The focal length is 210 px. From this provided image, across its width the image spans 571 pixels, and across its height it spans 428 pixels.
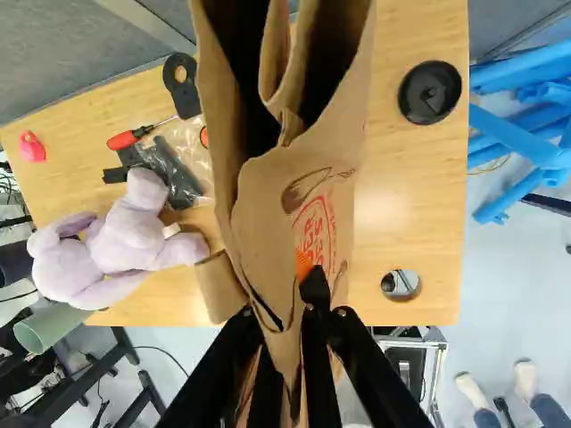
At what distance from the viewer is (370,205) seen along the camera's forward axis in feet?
1.32

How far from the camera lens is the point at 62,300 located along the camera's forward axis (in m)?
0.38

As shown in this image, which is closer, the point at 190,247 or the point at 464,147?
the point at 464,147

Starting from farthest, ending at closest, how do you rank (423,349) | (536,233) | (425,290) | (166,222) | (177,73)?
(536,233) > (423,349) > (166,222) > (425,290) > (177,73)

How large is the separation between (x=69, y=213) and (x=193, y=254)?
1.273 ft

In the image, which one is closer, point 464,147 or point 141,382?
point 464,147

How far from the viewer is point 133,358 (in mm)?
1700

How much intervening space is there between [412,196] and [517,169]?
968mm

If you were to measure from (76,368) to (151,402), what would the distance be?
32.50 inches

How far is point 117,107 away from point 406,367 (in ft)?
3.45

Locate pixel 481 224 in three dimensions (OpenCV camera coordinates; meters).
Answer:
(0.874, 0.011, 0.975)

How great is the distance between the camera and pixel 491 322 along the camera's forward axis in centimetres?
113.8

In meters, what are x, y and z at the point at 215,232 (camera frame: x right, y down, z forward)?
(-0.176, 0.023, 0.479)

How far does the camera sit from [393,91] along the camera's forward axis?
1.124ft

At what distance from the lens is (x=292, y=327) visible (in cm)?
10.8

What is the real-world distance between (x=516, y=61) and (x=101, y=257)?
1.28 metres

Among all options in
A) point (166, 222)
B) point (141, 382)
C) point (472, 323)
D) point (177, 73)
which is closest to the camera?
point (177, 73)

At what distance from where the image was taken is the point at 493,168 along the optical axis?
3.064ft

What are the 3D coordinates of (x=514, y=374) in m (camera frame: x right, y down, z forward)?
(1.311, 0.905, 1.196)

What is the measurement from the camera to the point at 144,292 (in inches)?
22.40

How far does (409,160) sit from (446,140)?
63 mm

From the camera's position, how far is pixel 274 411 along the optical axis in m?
0.08
